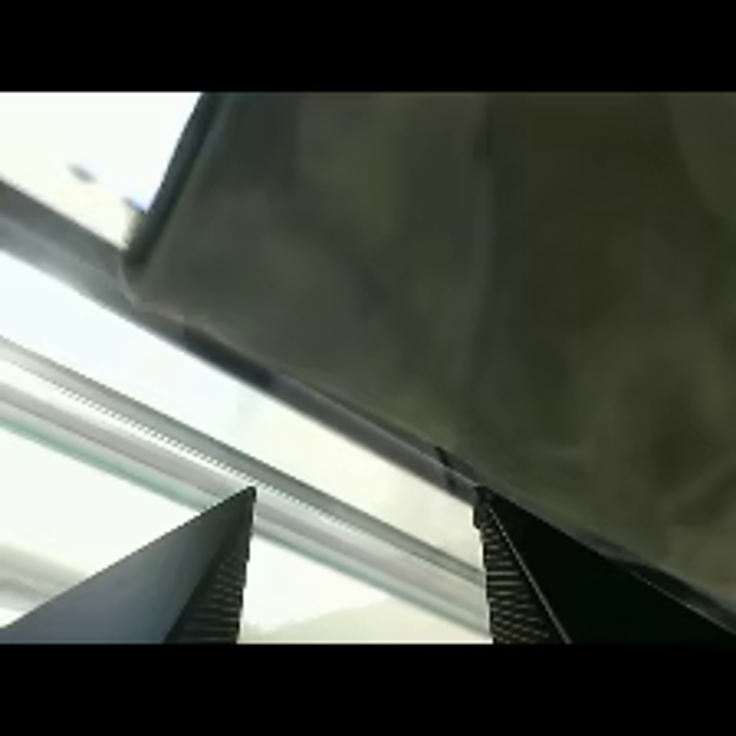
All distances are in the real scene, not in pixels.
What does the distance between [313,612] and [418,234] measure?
0.17 metres

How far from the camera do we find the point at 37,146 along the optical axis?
0.22 m

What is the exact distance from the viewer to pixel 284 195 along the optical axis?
0.23m

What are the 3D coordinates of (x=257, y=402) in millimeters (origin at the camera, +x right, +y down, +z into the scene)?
(-29, 7, 272)

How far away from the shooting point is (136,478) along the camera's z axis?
0.923ft

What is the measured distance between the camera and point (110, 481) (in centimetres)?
28.0

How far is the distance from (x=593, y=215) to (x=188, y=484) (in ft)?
0.55

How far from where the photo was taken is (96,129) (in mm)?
216

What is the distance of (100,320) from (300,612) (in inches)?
6.09

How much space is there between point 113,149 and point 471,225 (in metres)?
0.11

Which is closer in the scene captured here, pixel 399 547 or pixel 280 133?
pixel 280 133

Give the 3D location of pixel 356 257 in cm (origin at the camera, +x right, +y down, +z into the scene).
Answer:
(0.4, -3.8, 24.1)

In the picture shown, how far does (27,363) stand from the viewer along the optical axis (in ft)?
0.82

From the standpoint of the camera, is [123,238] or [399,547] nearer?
[123,238]

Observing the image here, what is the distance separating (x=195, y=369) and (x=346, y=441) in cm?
6.2

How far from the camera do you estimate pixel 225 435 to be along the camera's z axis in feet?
0.91

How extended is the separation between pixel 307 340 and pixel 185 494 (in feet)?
0.26

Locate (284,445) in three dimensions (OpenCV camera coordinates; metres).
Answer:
(-0.021, 0.023, 0.284)

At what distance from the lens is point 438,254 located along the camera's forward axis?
0.25m

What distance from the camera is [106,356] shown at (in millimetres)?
254
